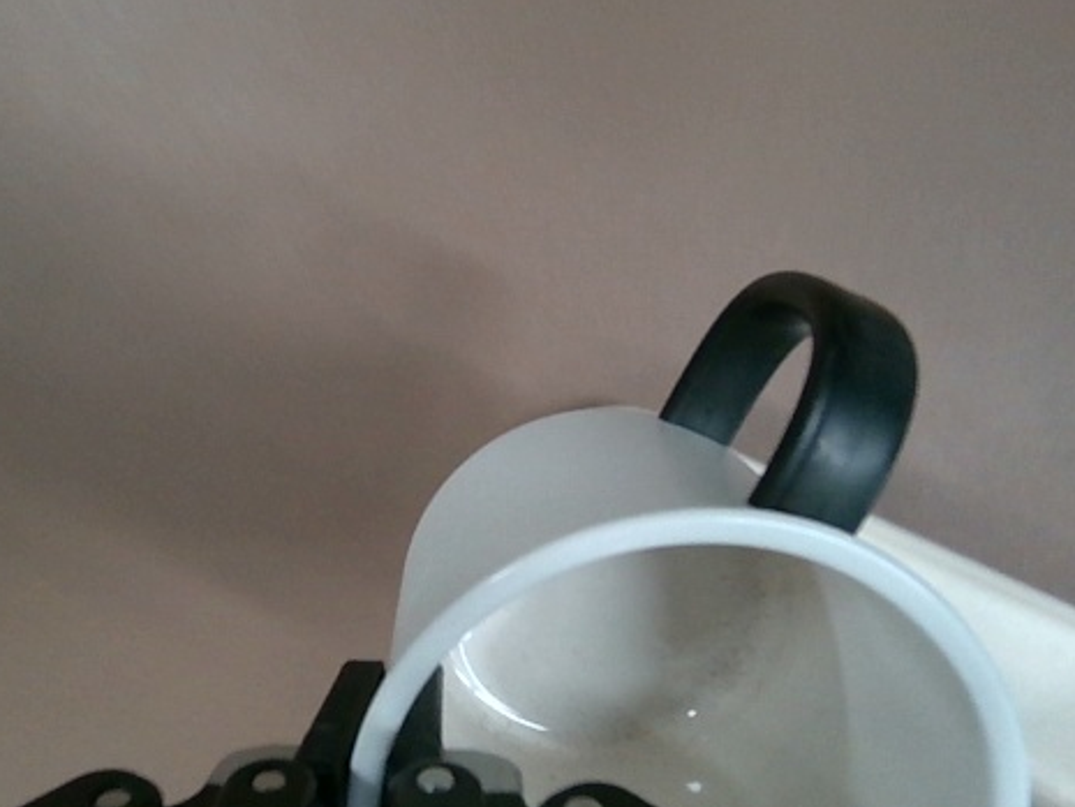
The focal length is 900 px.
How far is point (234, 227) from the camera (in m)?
0.309
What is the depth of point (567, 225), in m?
0.303
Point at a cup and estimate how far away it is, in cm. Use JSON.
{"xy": [650, 618], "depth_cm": 18.5}
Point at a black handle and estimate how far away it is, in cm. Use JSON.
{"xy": [831, 465], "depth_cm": 11.1}
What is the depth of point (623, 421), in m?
0.159
